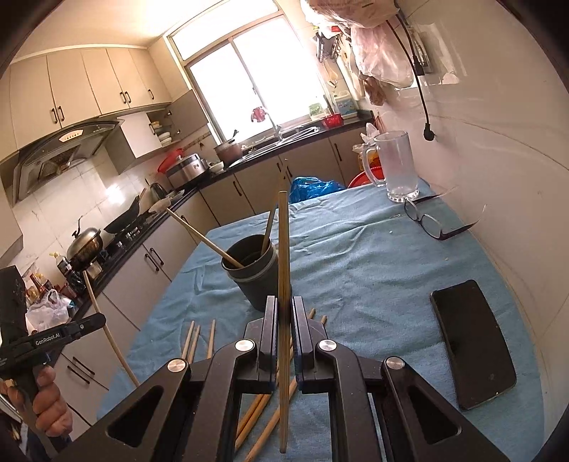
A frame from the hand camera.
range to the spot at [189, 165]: 1.6 m
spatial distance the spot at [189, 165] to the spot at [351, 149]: 1.2 m
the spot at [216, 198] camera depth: 1.7 m
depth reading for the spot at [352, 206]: 0.5 m
